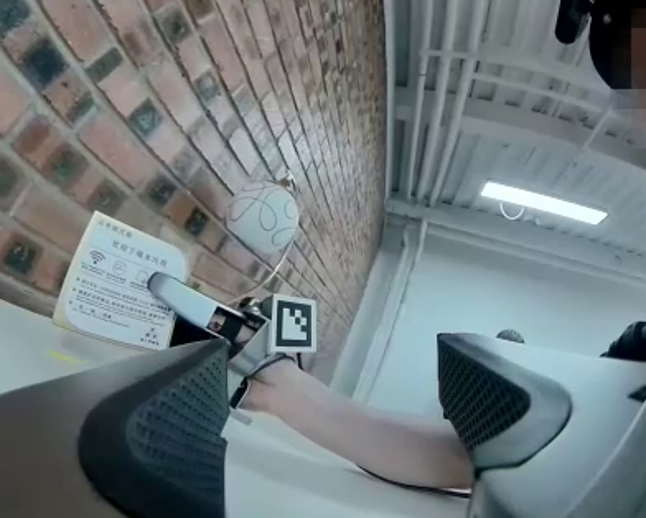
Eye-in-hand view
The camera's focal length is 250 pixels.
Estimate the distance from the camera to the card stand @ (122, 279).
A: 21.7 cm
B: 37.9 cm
A
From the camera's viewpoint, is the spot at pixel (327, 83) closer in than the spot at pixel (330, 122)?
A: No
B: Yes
B
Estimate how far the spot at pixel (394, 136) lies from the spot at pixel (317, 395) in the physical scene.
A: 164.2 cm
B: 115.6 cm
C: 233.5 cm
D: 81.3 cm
C
